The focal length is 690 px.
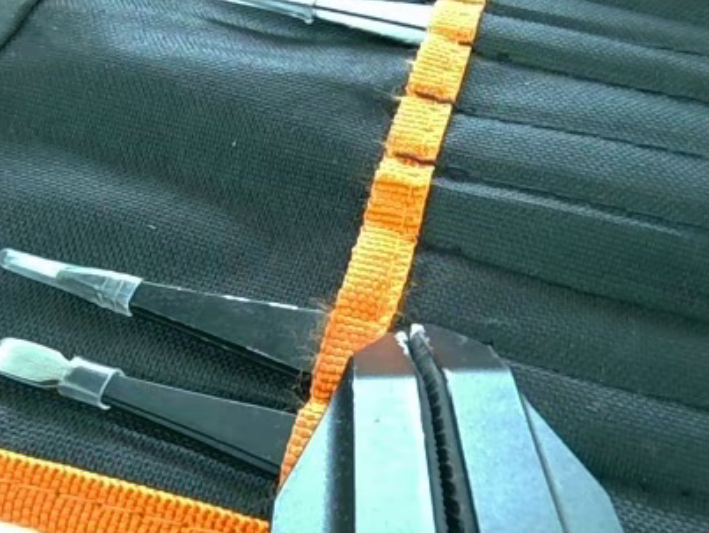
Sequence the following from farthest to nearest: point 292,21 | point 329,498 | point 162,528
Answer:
point 292,21, point 162,528, point 329,498

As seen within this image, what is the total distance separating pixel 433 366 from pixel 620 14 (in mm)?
113

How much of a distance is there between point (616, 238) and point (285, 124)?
62mm

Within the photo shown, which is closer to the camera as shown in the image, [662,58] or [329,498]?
[329,498]

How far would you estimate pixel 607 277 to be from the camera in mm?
116

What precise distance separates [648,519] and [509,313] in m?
0.037

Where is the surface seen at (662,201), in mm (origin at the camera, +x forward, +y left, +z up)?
(121, -54, 11)

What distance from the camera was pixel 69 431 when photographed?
0.100 m

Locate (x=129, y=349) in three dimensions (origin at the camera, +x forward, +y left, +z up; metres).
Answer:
(0.107, 0.036, -0.013)

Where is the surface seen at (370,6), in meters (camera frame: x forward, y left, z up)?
(0.147, -0.003, 0.055)

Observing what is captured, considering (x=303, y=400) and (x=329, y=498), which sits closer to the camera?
(x=329, y=498)

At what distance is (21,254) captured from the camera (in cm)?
11.3

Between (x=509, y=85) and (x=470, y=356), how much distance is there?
0.079 meters

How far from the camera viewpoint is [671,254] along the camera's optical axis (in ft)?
0.381

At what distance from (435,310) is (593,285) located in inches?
1.09

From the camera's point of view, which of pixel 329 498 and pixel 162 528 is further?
pixel 162 528

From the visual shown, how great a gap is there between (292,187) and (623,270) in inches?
2.32

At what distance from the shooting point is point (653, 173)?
125mm

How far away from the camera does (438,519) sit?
0.197 ft

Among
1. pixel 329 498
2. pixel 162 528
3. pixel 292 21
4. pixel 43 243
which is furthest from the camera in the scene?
pixel 292 21

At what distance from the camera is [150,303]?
10.9 cm

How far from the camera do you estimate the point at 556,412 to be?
3.98 inches

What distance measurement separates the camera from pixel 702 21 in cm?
15.6
